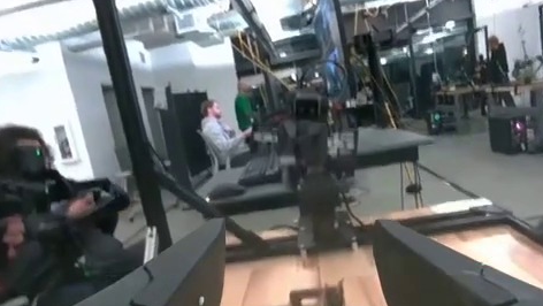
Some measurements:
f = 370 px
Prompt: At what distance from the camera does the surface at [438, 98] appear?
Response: 5.94 metres

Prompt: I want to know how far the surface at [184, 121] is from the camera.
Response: 5.34 metres

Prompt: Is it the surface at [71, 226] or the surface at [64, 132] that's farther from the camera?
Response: The surface at [64, 132]

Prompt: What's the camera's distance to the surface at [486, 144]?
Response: 5.48 metres

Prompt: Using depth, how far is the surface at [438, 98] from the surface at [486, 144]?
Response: 1.00 metres

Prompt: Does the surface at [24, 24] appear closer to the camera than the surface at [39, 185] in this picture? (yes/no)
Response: No

